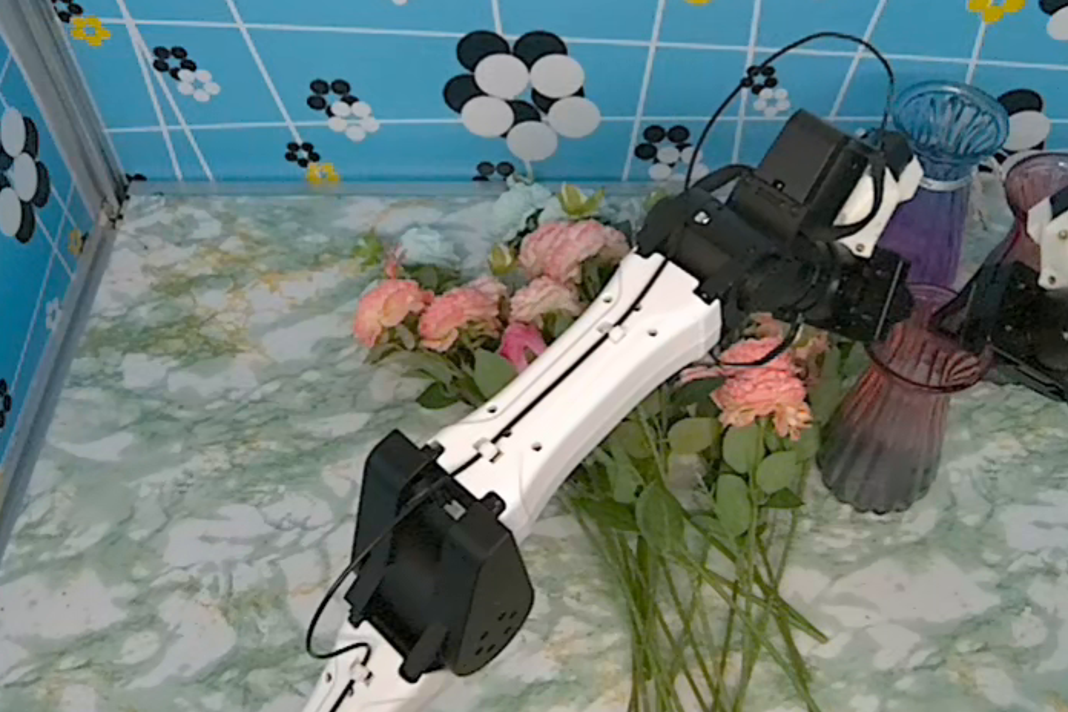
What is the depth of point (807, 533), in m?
0.97
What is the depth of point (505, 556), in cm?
57.3
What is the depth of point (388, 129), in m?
1.22
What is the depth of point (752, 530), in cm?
92.2
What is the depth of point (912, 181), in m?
0.81
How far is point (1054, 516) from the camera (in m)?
0.98
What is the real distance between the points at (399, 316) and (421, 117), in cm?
28.9
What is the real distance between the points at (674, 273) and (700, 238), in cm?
3.1
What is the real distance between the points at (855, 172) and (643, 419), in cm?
33.6
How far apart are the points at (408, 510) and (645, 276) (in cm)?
19.0
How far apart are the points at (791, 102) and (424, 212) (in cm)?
40.6
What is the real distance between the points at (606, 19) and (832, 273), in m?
0.46
